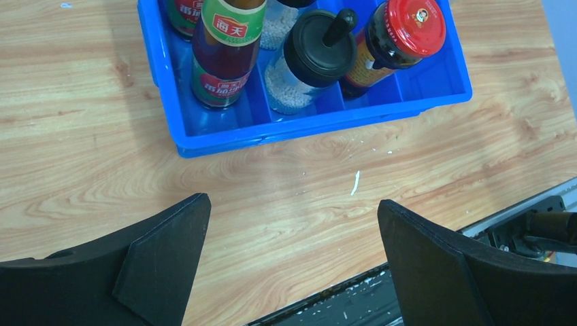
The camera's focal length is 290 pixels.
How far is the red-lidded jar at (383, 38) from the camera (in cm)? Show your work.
True size ≈ 5.5 cm
Edge pixels: (371, 17), (401, 69)
Size in pixels = sqrt((401 - 371)^2 + (69 - 17)^2) = 60 px
Depth = focal length * true size / size in pixels = 290 * 5.5 / 60 = 26.6 cm
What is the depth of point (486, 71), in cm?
50.3
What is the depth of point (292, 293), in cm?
33.0
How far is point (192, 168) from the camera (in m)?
0.31
